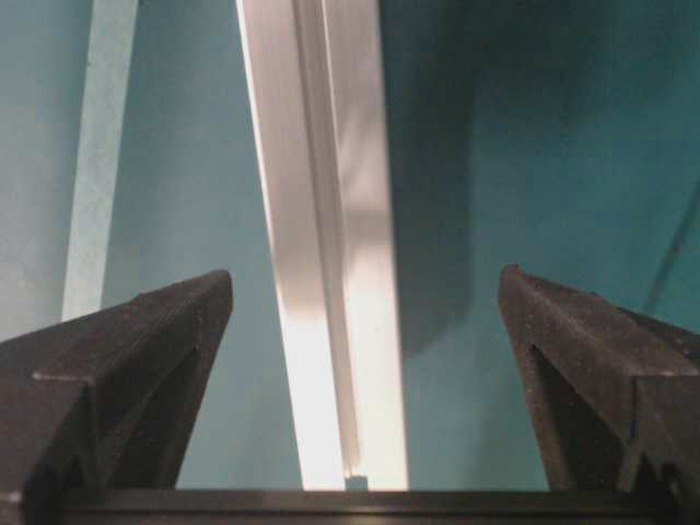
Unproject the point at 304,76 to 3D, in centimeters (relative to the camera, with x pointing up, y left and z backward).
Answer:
(4.0, 0.8, -14.4)

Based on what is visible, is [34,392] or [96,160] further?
[96,160]

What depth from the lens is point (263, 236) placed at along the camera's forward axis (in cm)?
22.5

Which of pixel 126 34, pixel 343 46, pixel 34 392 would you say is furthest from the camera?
pixel 126 34

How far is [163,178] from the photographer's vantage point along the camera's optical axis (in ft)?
0.705

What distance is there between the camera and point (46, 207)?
0.706 feet

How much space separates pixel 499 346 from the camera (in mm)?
249

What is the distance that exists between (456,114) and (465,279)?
0.181 feet

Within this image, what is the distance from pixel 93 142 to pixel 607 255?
6.59 inches

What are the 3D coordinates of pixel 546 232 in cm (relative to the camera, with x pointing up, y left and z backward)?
(1.3, -6.6, -23.2)

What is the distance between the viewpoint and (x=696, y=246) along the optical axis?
24.0cm

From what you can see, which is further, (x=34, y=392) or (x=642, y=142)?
(x=642, y=142)

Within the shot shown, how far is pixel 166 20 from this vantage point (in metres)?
0.197

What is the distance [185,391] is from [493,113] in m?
0.131

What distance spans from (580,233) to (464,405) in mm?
74

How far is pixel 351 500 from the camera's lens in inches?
2.98

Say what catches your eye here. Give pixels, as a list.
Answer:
- rail (323, 252)

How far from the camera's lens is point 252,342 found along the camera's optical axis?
24.0 centimetres
